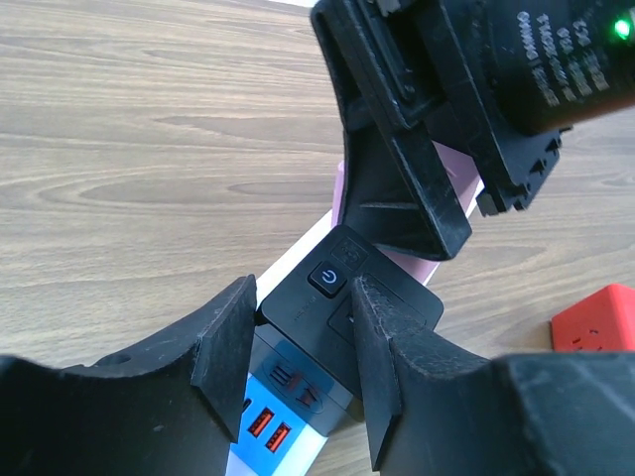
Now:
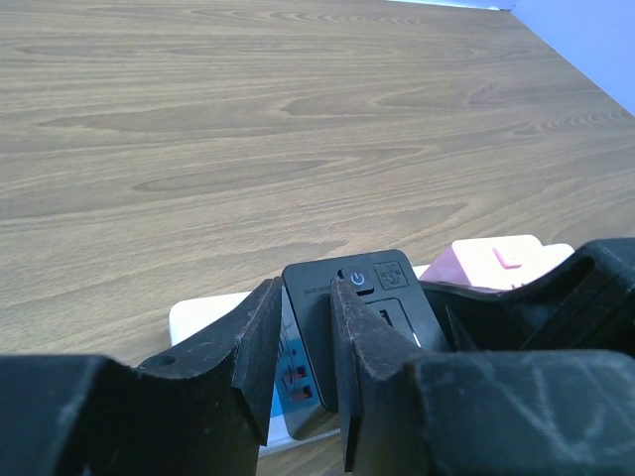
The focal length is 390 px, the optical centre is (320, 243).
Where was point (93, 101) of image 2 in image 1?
[201, 103]
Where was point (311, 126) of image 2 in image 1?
hidden
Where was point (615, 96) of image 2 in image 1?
out of view
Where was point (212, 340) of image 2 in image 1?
on the gripper
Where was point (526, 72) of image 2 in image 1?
[621, 121]
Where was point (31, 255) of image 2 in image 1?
[135, 236]
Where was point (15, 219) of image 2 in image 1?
[126, 202]
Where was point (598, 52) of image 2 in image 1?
out of view
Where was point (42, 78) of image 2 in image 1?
[161, 79]
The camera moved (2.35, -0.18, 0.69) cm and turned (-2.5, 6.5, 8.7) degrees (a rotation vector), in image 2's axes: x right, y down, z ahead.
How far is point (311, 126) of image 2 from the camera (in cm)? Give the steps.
Same point in image 1: hidden, so can't triangulate
Estimated depth ≈ 35.6 cm
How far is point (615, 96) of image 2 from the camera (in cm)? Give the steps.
Same point in image 1: out of view, so can't triangulate
Estimated depth ≈ 61.0 cm
